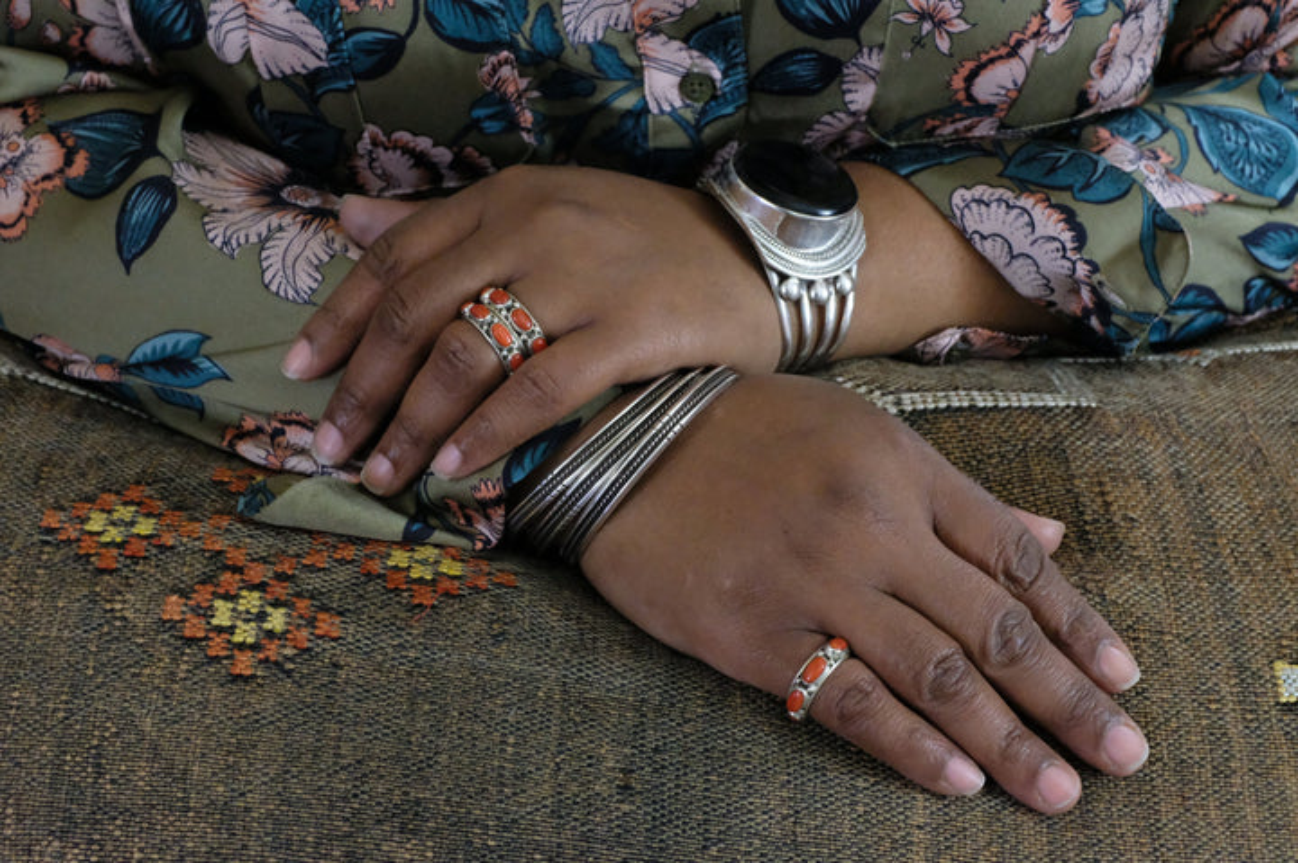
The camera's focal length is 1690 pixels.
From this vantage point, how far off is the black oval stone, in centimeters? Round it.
49 centimetres
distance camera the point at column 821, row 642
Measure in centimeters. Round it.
44 centimetres
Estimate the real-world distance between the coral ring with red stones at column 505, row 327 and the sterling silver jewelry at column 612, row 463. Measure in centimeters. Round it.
5 centimetres
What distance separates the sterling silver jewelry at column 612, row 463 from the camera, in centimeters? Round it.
47 centimetres
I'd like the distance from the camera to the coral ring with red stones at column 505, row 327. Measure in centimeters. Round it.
47 centimetres
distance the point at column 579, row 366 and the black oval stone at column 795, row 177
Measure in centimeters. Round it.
9 centimetres
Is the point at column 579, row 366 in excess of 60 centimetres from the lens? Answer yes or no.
no
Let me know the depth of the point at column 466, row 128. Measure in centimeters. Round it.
52 centimetres
